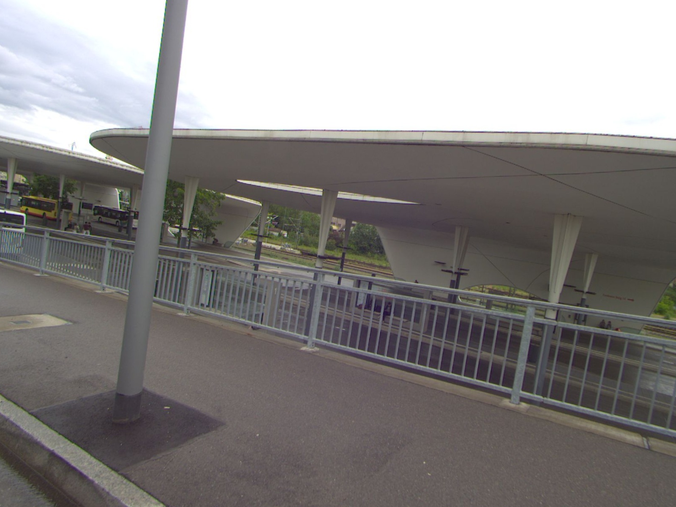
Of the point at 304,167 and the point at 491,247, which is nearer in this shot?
the point at 304,167

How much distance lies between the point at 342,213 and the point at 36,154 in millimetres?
22680

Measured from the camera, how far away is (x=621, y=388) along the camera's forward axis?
19.6 m

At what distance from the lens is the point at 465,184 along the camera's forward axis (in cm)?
1153

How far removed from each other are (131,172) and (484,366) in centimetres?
3160

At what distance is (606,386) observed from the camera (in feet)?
63.8

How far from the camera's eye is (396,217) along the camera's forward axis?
27578 mm

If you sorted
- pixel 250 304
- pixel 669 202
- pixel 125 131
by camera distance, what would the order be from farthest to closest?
pixel 125 131 → pixel 669 202 → pixel 250 304

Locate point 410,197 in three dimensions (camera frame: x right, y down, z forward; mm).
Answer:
(2637, -1965, 15072)

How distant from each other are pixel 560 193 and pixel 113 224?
261ft

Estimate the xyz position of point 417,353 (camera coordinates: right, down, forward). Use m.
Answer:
(4.05, 4.92, 20.93)

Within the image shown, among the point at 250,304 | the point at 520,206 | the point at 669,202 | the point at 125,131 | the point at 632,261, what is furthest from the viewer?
the point at 632,261

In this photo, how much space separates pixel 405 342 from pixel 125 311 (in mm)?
18197

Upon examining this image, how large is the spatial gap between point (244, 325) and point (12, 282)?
11.6 m

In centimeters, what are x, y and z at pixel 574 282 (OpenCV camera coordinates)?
(2285, 268, 3908)

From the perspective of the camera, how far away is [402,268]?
163ft

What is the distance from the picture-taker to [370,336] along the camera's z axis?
23.3m

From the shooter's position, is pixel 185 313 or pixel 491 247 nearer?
pixel 185 313

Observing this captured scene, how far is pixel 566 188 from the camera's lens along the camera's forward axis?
9.94 metres

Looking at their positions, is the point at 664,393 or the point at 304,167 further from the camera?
the point at 664,393

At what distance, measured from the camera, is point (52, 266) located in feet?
30.3

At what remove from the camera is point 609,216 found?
11.6m

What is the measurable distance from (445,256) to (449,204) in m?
32.3
